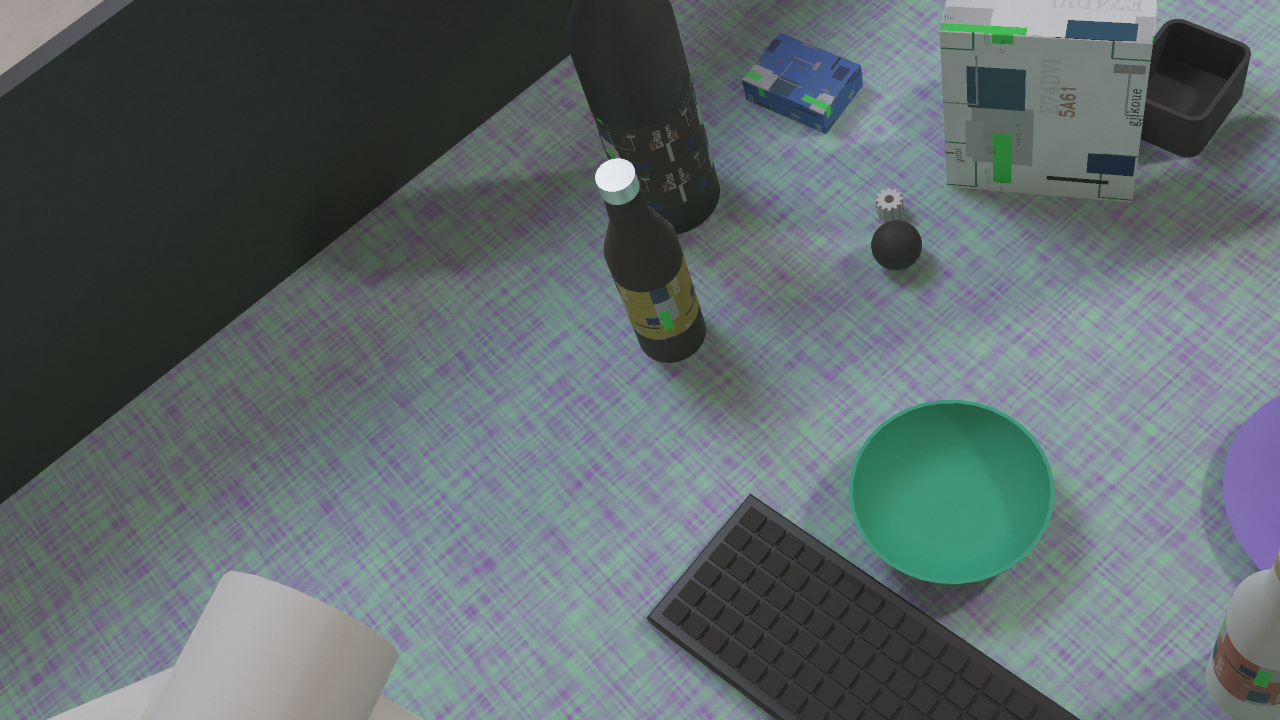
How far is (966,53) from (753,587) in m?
0.444

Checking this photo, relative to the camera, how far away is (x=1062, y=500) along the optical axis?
1.172 m

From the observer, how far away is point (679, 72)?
1216 mm

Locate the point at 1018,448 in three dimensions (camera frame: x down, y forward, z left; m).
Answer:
(0.068, 1.172, -0.292)

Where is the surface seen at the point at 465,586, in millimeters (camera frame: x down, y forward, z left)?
(185, 1238, 142)

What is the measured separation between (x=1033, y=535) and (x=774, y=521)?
0.198 metres

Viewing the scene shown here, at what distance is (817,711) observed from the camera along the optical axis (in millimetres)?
1112

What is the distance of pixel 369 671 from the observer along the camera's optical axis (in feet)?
2.566

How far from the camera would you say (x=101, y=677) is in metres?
1.264

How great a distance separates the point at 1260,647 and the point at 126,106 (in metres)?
0.911

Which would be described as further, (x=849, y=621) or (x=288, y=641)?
(x=849, y=621)

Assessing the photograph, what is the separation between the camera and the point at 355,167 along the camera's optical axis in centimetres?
140.3

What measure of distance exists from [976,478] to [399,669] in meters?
0.482

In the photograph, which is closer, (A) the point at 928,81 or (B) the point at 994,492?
(B) the point at 994,492

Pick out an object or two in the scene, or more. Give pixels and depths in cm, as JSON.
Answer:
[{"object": "bottle", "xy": [649, 268], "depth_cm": 118.2}, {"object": "ball", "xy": [896, 245], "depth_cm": 126.9}]

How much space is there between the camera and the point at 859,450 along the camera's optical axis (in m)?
1.180

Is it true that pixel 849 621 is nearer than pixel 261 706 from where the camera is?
No

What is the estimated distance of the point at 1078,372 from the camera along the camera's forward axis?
1222 millimetres
